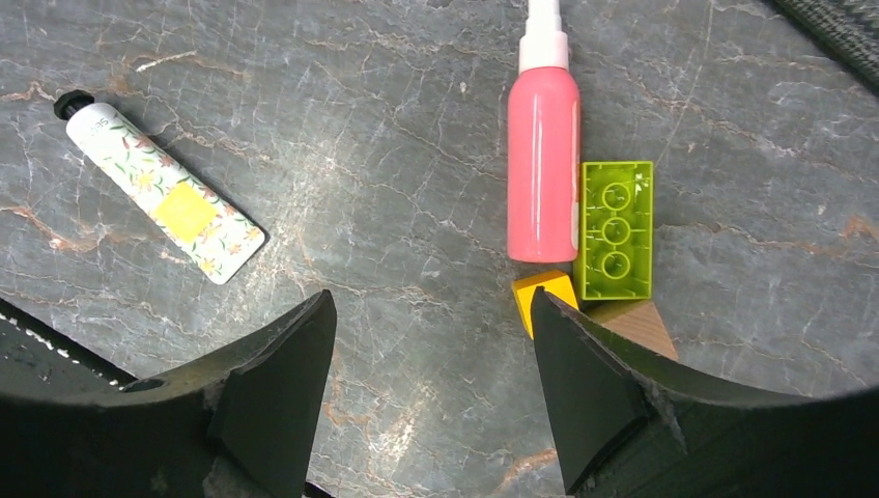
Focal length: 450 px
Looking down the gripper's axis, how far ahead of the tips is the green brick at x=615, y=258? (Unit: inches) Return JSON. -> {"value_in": 1.9}
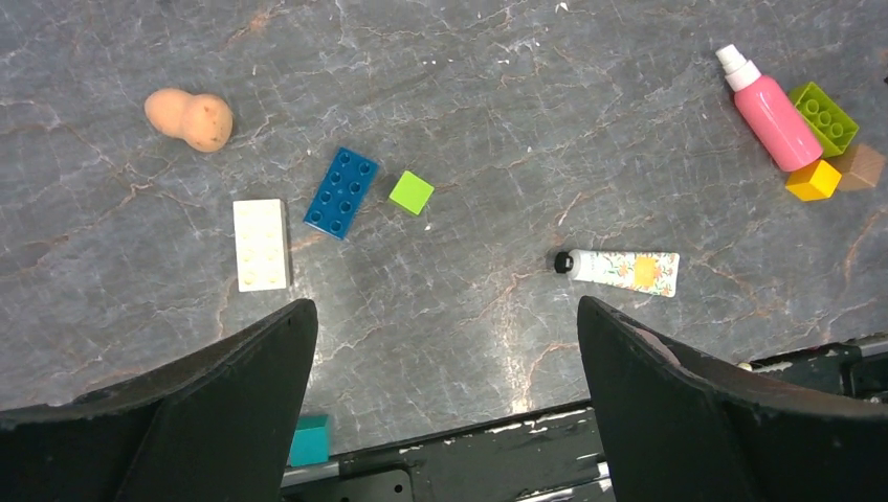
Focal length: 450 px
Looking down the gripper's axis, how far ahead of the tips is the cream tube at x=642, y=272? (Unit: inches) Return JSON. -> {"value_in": 5.6}
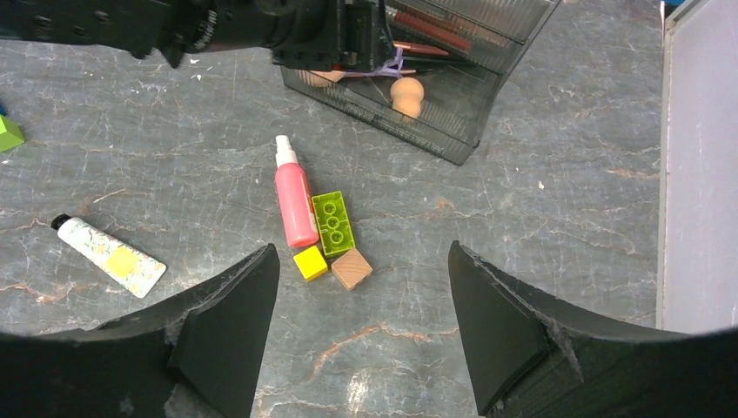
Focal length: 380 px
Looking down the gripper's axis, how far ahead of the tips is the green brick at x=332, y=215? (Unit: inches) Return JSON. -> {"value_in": 6.4}
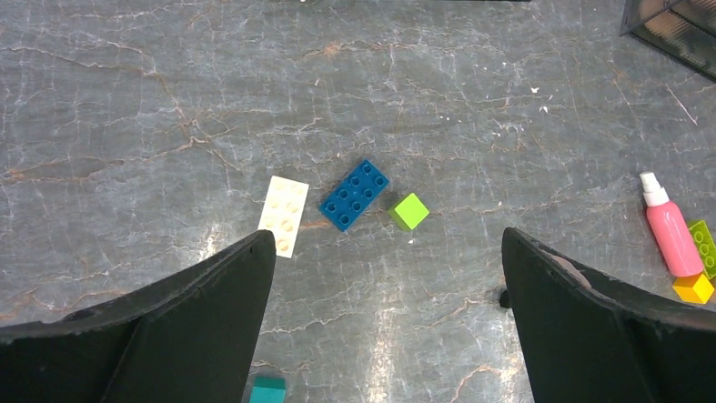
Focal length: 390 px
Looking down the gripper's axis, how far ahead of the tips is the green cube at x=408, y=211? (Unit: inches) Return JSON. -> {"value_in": 5.1}
